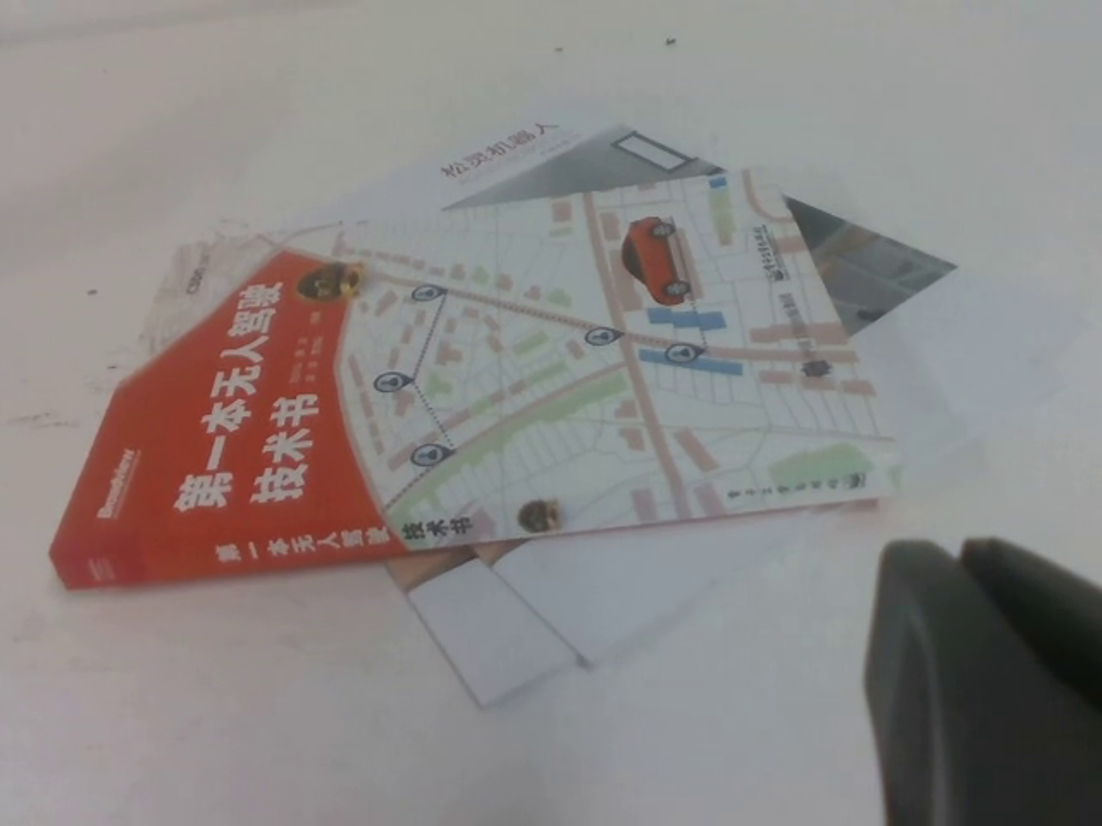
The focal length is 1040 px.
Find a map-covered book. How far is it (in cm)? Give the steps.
Location: (617, 357)
Edge pixels: (103, 420), (843, 330)
Size in the image = sqrt((843 - 103)^2 + (420 - 330)^2) = 745 px
Actual size: about 24.6 cm
Depth = focal length * actual size / size in the image = 1040 * 24.6 / 745 = 34.3 cm
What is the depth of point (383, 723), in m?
0.270
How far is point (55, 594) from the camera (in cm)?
32.1
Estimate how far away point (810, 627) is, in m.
0.275
